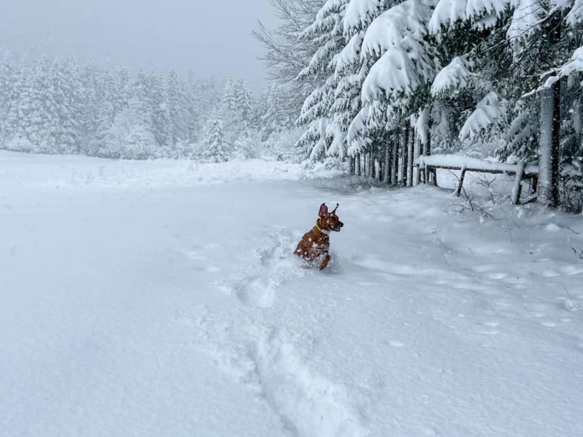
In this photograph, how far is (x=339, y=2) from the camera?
37.4 feet

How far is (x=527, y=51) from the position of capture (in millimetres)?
6867

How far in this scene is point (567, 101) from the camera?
27.1 ft

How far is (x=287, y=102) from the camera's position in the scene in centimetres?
1880

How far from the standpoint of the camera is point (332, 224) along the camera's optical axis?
5.03 m

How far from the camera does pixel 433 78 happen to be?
778 centimetres

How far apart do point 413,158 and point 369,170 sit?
3.36 m

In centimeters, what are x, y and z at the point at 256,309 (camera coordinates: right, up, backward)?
(-33, -85, -365)

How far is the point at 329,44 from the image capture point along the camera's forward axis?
12289 millimetres

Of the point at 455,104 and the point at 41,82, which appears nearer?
the point at 455,104

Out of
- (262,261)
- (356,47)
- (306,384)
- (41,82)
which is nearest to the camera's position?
(306,384)

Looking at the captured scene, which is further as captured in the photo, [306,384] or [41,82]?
[41,82]

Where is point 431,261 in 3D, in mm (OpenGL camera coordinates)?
(1983, -605, -5551)

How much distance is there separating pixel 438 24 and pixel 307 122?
9.85 m

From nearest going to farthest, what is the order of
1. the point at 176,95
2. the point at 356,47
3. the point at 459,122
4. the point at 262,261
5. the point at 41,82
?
the point at 262,261 < the point at 356,47 < the point at 459,122 < the point at 41,82 < the point at 176,95

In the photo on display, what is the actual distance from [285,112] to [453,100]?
10.2m

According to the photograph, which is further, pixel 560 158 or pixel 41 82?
pixel 41 82

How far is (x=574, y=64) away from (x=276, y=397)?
16.0ft

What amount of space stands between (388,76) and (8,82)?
2410 inches

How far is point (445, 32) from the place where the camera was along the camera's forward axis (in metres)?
7.07

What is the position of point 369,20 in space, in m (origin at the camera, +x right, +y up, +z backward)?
(1.67, 4.22, -8.35)

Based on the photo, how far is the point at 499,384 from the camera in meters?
2.55

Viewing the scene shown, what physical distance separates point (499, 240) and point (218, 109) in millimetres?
51484
